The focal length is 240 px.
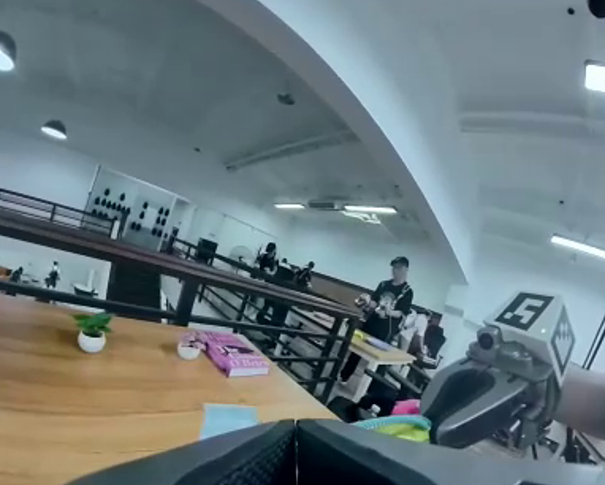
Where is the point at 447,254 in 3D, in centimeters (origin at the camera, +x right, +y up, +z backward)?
(197.7, -9.0, -305.3)

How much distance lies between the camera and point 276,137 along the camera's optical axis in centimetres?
416.6

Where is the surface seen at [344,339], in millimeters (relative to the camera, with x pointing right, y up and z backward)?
(319, -707, -1648)

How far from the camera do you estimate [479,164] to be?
285.7 centimetres

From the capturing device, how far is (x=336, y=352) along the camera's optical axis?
167.9 cm

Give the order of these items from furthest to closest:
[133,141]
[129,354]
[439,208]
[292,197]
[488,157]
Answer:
[292,197] → [133,141] → [488,157] → [439,208] → [129,354]

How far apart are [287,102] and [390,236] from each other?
3.548 metres

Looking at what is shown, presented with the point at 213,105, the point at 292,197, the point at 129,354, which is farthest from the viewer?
the point at 292,197

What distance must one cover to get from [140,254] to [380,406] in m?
1.233

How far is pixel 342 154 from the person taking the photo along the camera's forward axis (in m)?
3.923

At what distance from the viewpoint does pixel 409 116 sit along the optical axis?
172.4 centimetres

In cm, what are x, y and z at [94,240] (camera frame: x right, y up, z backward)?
(-67.4, 4.4, -63.9)

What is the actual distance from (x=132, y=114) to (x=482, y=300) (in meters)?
7.239

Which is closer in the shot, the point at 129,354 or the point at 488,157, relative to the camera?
the point at 129,354

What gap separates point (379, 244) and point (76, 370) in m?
5.331

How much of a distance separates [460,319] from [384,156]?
358.8cm

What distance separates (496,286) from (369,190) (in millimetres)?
2914

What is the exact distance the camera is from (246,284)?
103.5 centimetres

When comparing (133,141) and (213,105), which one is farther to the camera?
(133,141)

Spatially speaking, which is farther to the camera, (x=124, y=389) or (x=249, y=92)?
(x=249, y=92)

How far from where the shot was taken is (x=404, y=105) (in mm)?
1666

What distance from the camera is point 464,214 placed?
2953mm

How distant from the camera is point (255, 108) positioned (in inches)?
138.29
